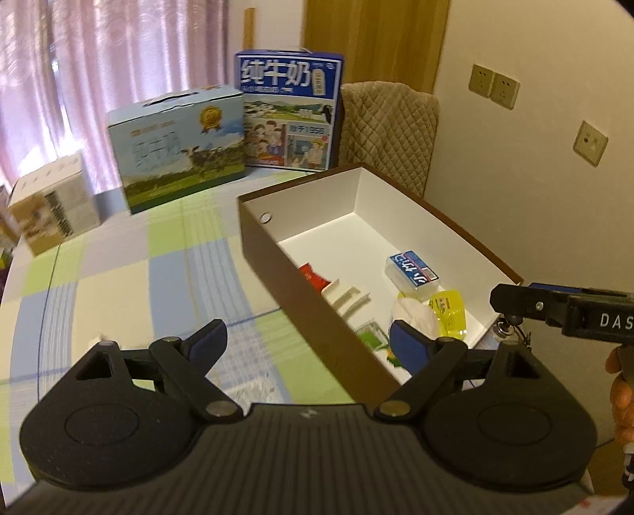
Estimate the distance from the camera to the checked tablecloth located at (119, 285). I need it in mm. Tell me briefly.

Around 409 millimetres.

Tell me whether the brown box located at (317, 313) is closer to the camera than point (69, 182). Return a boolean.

True

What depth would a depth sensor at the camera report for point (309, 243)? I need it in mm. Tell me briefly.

Depth: 512 millimetres.

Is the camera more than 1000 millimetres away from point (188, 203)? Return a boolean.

False

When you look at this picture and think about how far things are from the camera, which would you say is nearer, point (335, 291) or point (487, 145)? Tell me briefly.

I'd say point (335, 291).

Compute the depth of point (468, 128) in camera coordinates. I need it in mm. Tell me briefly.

About 781 millimetres.

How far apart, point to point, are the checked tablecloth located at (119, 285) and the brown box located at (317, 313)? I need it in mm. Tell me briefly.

~333 millimetres

